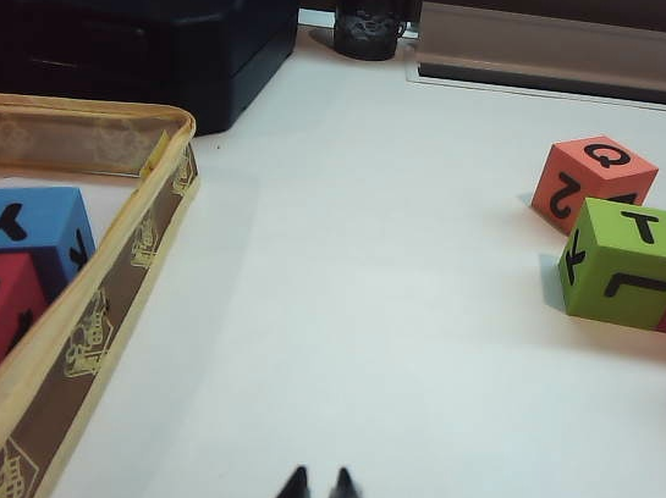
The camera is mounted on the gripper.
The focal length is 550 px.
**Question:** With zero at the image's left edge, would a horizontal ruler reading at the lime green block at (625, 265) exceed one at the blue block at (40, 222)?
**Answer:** Yes.

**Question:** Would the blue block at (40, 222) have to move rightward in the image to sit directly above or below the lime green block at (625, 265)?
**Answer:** Yes.

